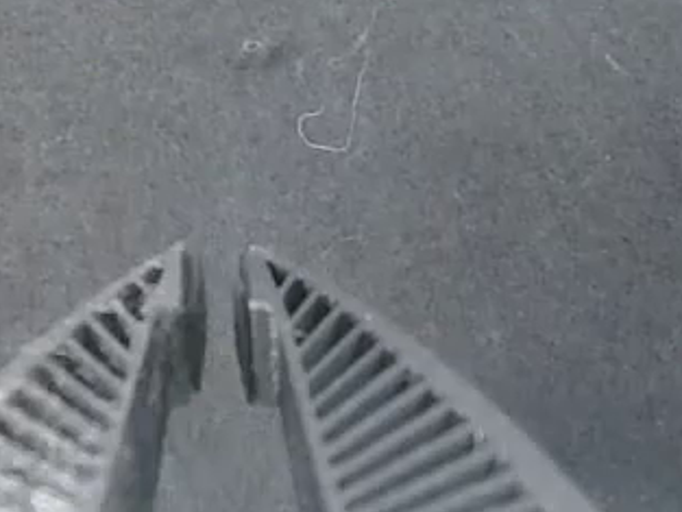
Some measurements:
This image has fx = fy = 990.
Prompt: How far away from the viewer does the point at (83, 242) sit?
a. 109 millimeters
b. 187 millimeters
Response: b

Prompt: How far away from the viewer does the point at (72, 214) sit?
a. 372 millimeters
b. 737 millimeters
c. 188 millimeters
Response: c

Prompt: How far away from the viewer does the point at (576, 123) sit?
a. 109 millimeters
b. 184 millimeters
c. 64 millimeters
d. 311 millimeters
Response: b

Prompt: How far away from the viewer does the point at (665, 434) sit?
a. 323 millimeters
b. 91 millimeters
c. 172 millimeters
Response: c

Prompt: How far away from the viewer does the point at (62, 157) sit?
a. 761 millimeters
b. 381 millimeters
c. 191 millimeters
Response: c

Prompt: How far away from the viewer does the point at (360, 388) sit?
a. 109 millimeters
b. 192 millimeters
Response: a

